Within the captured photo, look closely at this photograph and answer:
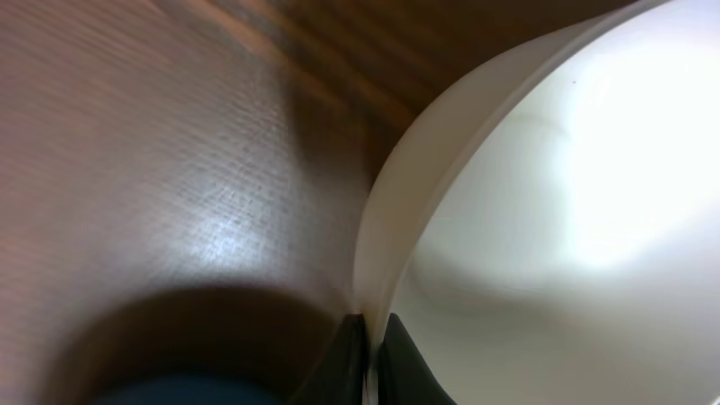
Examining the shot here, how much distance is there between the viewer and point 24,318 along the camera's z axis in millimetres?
156

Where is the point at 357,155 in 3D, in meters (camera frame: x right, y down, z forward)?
(-0.002, -0.020, 0.157)

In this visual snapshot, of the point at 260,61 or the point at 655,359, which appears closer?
the point at 260,61

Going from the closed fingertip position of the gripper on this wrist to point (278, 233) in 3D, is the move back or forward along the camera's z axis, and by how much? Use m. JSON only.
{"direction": "forward", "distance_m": 0.067}

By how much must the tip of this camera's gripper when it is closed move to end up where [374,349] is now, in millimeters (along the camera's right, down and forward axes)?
(3, -2, -17)

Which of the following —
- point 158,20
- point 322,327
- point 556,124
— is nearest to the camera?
point 158,20

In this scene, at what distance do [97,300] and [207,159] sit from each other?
0.082m

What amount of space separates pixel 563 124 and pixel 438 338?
113 millimetres

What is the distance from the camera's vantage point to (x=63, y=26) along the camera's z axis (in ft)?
0.411

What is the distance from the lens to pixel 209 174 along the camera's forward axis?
149 mm

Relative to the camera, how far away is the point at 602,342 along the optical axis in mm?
177

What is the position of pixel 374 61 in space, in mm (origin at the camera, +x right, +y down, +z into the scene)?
(5, -57, 145)

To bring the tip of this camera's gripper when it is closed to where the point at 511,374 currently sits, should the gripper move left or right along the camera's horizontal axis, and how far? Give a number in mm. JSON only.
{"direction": "right", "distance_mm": 72}

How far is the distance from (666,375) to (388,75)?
179 mm

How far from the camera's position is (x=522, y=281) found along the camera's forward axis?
7.51 inches

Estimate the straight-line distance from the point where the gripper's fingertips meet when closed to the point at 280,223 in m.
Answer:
0.079

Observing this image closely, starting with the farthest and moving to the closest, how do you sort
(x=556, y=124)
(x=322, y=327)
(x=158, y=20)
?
(x=322, y=327) > (x=556, y=124) > (x=158, y=20)

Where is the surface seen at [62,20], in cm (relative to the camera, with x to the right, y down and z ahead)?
(-10.3, -6.3, 12.5)

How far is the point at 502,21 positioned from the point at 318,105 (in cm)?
8.2

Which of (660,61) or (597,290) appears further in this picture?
(597,290)

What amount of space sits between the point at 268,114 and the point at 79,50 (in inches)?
2.68

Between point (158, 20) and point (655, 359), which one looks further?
point (655, 359)

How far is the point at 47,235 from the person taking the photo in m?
0.147

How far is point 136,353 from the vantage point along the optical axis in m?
0.171

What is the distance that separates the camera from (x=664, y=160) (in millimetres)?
157

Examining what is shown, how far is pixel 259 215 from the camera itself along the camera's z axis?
15.8 cm

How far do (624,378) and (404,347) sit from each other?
156 mm
